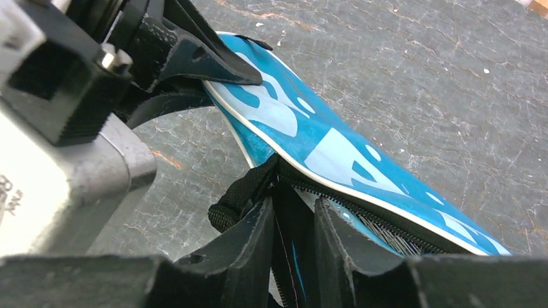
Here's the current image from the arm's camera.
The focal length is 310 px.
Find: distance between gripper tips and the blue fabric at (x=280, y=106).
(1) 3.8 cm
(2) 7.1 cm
2
